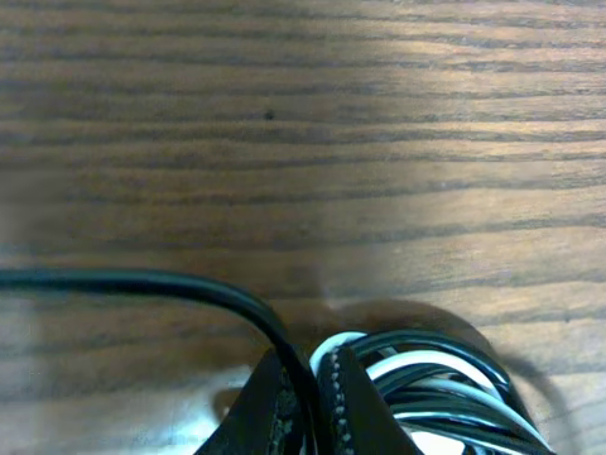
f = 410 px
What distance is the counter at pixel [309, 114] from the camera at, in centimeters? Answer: 10.2
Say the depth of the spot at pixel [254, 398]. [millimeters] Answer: 69
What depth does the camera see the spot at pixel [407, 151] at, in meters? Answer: 0.109
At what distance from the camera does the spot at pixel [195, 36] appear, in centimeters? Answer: 9.4
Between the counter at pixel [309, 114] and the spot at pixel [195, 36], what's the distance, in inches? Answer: 1.3
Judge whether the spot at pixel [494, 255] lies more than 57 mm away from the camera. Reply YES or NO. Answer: YES.
